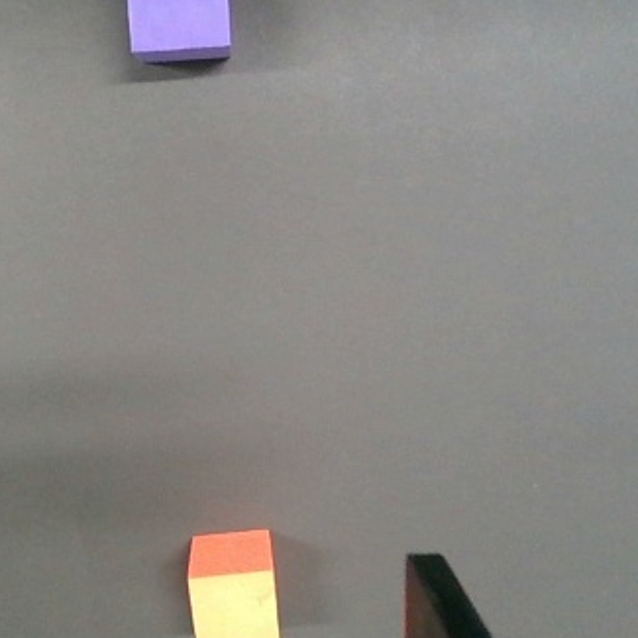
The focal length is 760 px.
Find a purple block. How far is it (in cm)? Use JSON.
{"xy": [175, 0], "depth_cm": 46.3}
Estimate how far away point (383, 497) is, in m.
0.583
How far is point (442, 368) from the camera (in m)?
0.562
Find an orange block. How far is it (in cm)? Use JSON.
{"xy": [234, 589], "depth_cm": 54.3}
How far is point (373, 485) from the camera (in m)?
0.582
